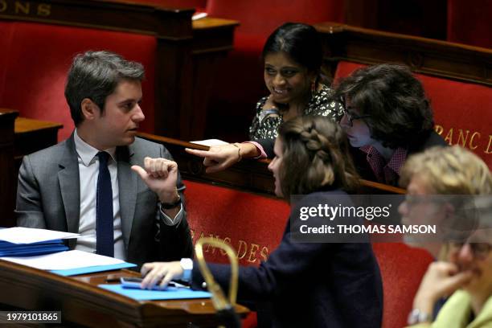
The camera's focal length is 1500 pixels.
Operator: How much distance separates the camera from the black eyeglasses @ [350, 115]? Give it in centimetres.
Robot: It's about 438.7 cm away.
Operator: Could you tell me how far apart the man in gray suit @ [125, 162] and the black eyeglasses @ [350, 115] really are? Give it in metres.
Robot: The distance is about 0.673 m.
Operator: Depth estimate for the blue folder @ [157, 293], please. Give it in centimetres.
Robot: That's 364.0 cm.
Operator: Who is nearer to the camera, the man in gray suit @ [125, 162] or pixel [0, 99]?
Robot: The man in gray suit @ [125, 162] is closer to the camera.
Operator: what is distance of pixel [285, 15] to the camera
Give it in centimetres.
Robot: It's 622.0 cm away.
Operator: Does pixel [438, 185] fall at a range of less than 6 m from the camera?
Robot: Yep
